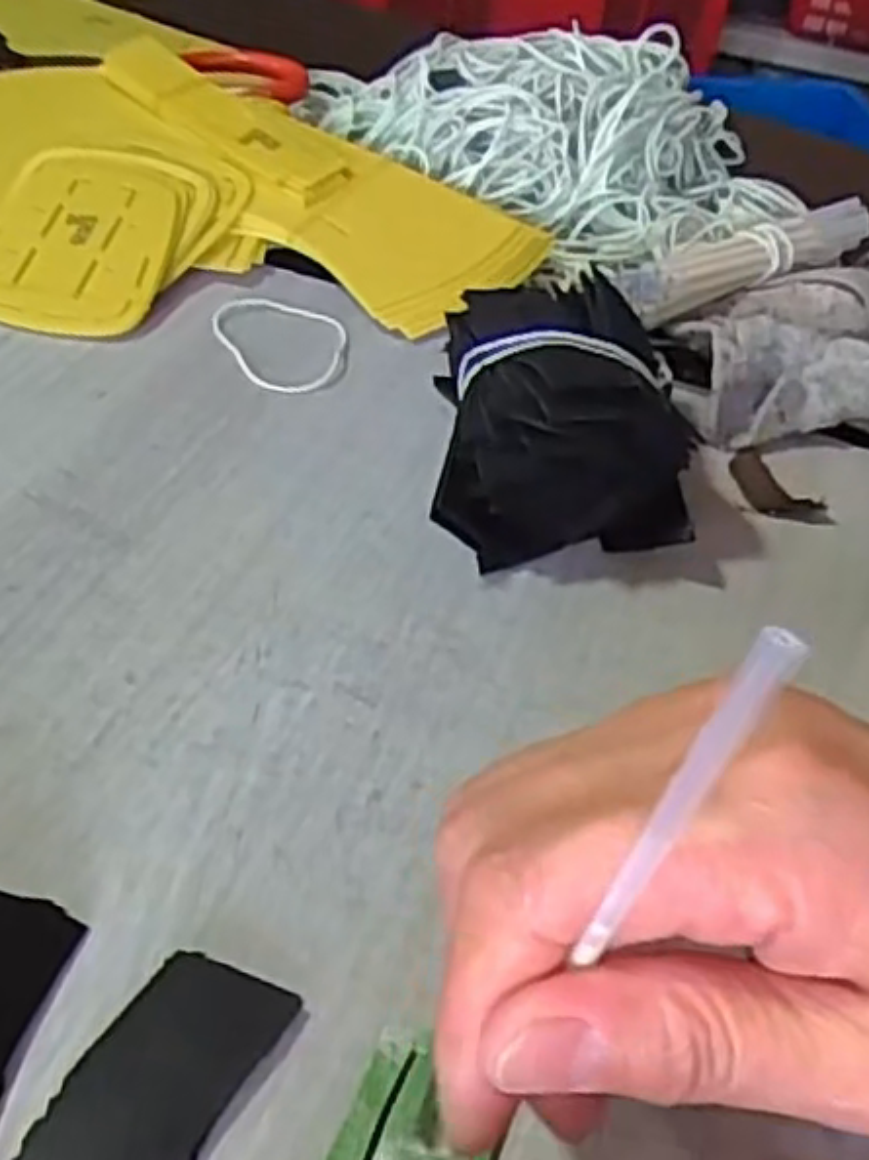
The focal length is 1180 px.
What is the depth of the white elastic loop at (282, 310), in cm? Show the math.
Opposite edges: (211, 323), (347, 360)
Real span ≈ 4.9 cm
Span in pixels = √((347 − 211)² + (360 − 323)²) = 141 px
Depth = focal length × real span ÷ span in pixels = 1180 × 4.9 ÷ 141 = 41.0 cm
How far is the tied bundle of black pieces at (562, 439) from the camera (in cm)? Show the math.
Opposite edges: (521, 285), (521, 565)
Real span ≈ 8.2 cm
Span in pixels = 565 − 285 = 280 px
Depth = focal length × real span ÷ span in pixels = 1180 × 8.2 ÷ 280 = 34.6 cm
